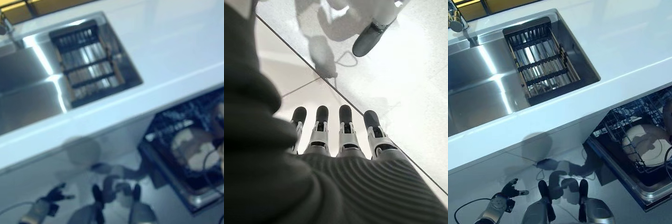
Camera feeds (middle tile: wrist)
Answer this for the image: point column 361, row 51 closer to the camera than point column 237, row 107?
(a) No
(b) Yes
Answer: a
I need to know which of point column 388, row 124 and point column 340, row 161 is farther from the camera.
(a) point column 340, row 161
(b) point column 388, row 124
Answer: b
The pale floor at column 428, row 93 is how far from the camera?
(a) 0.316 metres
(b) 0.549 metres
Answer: b
